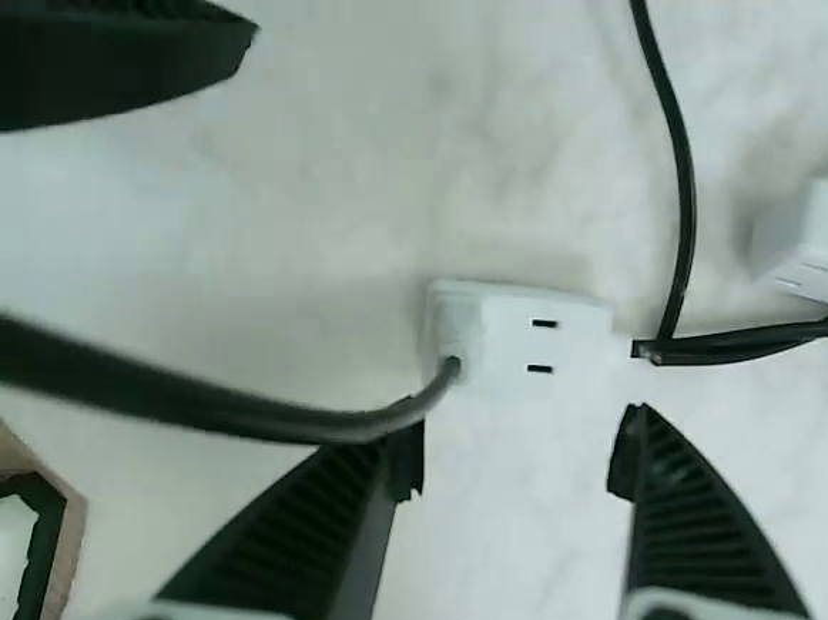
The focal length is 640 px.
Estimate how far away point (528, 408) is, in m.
0.188
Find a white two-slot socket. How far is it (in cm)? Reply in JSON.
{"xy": [523, 341], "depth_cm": 18.4}
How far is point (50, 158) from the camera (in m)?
0.175
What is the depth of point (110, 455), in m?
0.188
